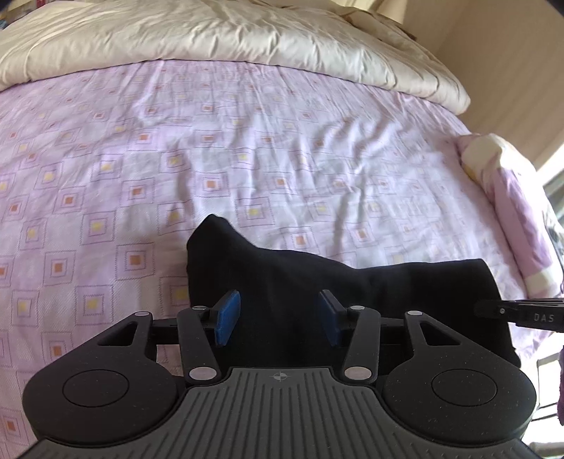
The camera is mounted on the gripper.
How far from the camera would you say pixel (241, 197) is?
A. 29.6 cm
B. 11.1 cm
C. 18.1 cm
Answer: A
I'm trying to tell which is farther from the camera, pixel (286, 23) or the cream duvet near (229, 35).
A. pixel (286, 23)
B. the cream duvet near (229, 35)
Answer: A
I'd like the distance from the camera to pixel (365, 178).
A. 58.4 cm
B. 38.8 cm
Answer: B
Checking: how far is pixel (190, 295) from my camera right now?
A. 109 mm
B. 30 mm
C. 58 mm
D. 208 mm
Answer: D
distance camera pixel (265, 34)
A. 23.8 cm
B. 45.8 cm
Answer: B
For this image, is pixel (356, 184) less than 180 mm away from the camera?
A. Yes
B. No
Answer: B
